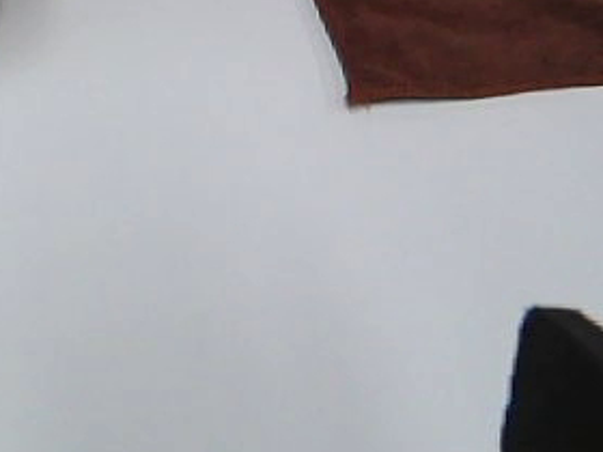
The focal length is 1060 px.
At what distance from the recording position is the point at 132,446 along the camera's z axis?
1.232 feet

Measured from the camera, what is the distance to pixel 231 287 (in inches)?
16.30

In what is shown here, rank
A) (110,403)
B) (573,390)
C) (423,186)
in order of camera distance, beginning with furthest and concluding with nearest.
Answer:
(423,186)
(110,403)
(573,390)

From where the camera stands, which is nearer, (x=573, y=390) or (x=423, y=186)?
(x=573, y=390)

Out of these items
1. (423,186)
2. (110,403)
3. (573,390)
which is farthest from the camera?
(423,186)

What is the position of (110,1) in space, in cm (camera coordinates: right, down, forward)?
(-9.1, -10.7, 49.6)

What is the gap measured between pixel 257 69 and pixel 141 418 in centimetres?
17.3

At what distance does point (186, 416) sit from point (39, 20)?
20.8cm

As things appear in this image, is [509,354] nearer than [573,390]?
No

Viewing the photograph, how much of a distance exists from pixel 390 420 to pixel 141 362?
3.58 inches

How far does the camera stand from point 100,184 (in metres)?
0.435

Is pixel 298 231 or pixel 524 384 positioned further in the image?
pixel 298 231

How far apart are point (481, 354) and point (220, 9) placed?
0.201 meters

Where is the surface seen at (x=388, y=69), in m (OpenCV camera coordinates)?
(0.040, -0.071, 0.483)

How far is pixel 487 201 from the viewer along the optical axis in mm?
449

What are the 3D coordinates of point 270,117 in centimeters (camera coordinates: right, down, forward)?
(-1.3, -4.7, 46.4)

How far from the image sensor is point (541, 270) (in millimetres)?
433

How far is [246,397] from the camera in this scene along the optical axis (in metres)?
0.390

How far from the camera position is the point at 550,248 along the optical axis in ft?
1.441

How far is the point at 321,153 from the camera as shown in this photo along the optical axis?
455mm

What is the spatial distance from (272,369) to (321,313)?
30mm

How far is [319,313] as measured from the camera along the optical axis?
0.412 m

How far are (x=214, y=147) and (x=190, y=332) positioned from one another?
3.48 inches
